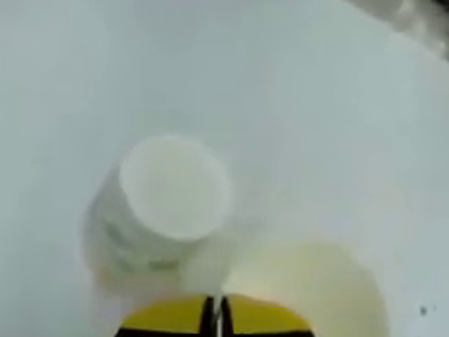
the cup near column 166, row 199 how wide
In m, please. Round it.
It's about 0.04 meters across.
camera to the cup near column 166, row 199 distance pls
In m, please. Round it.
Depth: 0.14 meters.
